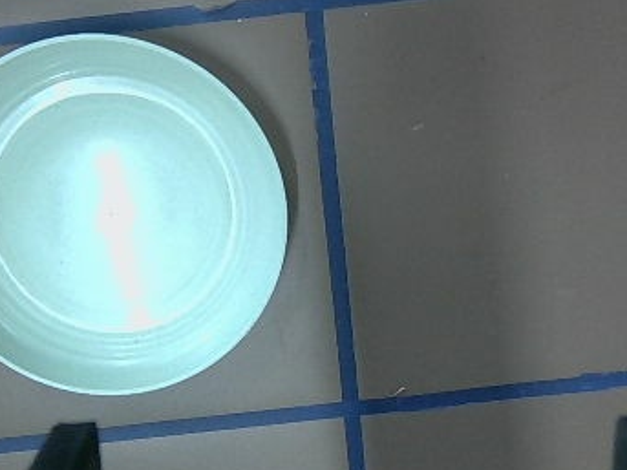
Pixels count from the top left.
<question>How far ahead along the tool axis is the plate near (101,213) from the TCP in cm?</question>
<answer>The plate is 31.7cm ahead.</answer>
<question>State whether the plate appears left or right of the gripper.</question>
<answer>Left, that's it.</answer>
